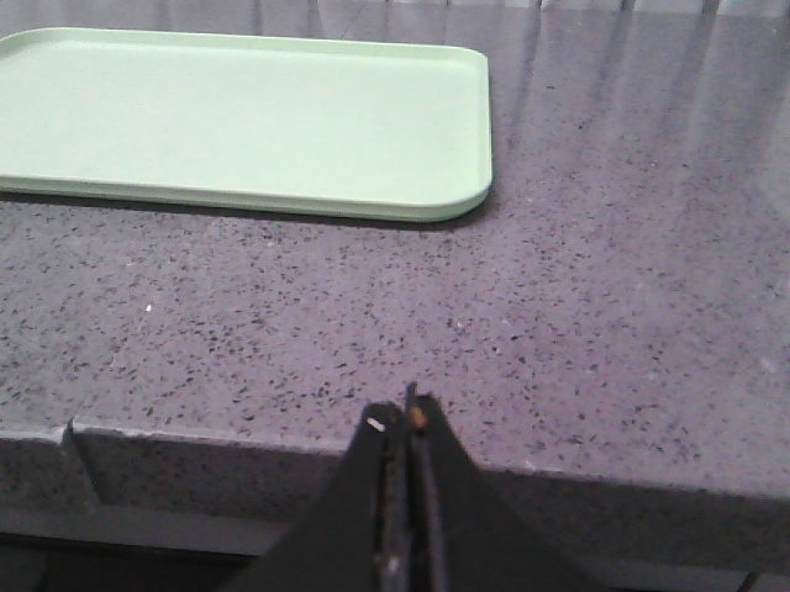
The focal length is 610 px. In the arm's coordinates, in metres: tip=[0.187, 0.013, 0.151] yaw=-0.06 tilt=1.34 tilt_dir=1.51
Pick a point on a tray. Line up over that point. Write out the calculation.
Tray: pixel (247, 123)
Where the gripper would land: (410, 584)
Error right in the picture ≈ -0.090 m
Error up in the picture ≈ 0.279 m
Picture right, in the arm's axes = (cos(yaw), sin(yaw)) = (cos(-0.06), sin(-0.06)) = (0.998, -0.060)
Picture up, in the arm's axes = (-sin(yaw), cos(yaw)) = (0.060, 0.998)
Move = error right · picture right + error up · picture up = -0.090 · (0.998, -0.060) + 0.279 · (0.060, 0.998) = (-0.073, 0.284) m
Goal = tip + move = (0.187, 0.013) + (-0.073, 0.284) = (0.114, 0.297) m
Distance to move = √((-0.073)² + 0.284²) = 0.293 m
Lined up before moving (within 0.02 m)? 0.293 ≥ 0.02, so no
